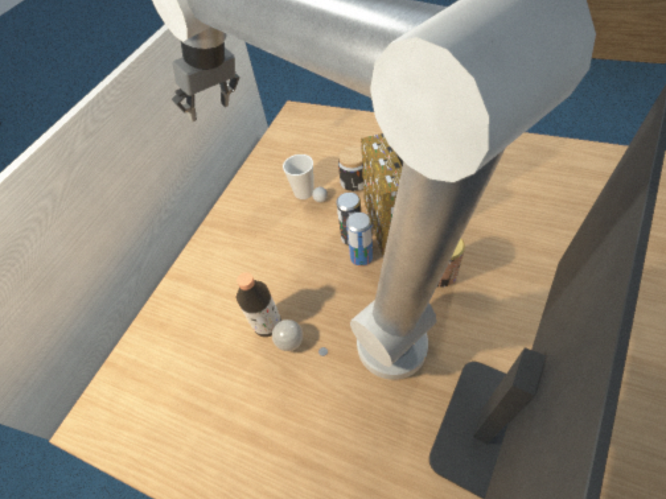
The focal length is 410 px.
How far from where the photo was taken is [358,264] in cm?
95.4

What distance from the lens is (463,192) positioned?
14.45 inches

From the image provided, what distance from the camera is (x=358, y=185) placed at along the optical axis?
3.565 feet

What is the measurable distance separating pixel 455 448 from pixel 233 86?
0.79 m

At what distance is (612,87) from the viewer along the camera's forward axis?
2378mm

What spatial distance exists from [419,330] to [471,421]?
18.9 cm

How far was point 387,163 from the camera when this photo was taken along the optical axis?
0.86 meters

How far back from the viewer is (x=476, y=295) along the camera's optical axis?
0.89m

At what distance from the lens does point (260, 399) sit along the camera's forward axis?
2.612 ft

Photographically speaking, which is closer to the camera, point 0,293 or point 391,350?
point 391,350

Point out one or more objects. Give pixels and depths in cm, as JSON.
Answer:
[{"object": "ball", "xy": [287, 335], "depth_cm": 80.7}, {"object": "can", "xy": [360, 238], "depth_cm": 87.5}, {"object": "jar", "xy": [350, 168], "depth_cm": 104.5}, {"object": "monitor", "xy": [558, 390], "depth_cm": 40.0}]

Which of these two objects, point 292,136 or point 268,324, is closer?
point 268,324

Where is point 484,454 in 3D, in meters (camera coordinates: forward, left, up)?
(0.695, -0.255, -0.347)

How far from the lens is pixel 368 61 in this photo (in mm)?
345

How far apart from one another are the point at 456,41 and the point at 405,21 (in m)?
0.08

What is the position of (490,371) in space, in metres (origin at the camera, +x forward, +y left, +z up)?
(0.778, -0.295, -0.229)

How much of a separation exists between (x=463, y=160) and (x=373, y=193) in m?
0.62

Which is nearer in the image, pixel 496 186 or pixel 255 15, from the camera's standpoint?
pixel 255 15
